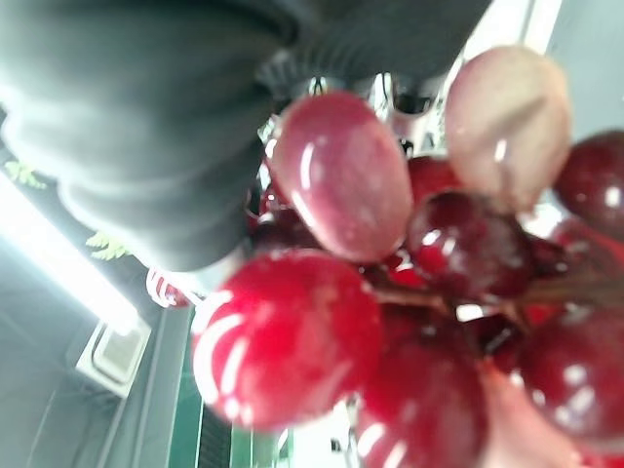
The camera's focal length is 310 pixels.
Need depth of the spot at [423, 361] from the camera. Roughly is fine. about 3 inches
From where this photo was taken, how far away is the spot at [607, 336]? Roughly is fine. about 3 inches
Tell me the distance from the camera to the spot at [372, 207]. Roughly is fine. about 3 inches
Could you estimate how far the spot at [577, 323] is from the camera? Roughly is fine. about 3 inches
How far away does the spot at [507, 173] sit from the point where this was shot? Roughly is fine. about 3 inches
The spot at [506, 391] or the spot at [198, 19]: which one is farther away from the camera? the spot at [506, 391]
